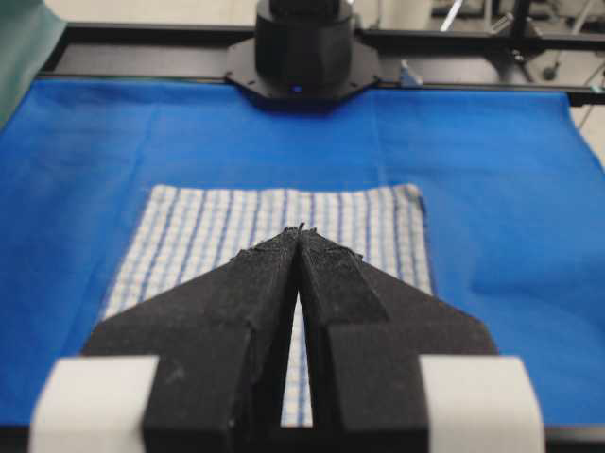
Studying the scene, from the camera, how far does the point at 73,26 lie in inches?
27.62

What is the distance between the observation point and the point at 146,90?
62.3 centimetres
